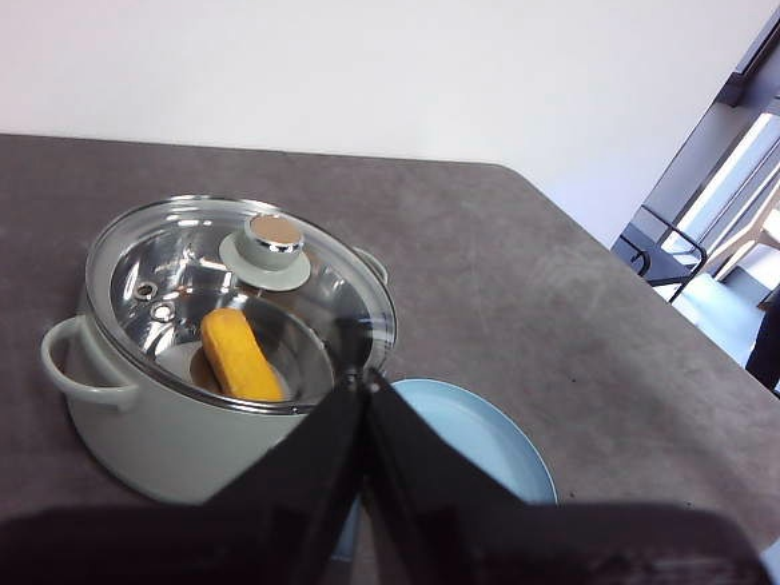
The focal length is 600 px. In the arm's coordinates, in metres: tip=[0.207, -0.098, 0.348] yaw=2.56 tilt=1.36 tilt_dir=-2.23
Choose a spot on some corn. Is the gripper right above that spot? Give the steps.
Corn: at (239, 355)
Spot straight below the gripper: below the picture
Offset right in the picture ≈ -0.017 m
Offset up in the picture ≈ 0.268 m
Picture right, in the arm's axes = (cos(yaw), sin(yaw)) = (cos(2.56), sin(2.56)) = (-0.836, 0.549)
Picture up, in the arm's axes = (-sin(yaw), cos(yaw)) = (-0.549, -0.836)
Move = offset right · picture right + offset up · picture up = -0.017 · (-0.836, 0.549) + 0.268 · (-0.549, -0.836) = (-0.133, -0.233) m
New position = tip + move = (0.207, -0.098) + (-0.133, -0.233) = (0.074, -0.331) m
Distance to move = √((-0.133)² + (-0.233)²) = 0.268 m
Lined up (within 0.02 m)? 0.268 ≥ 0.02, so no
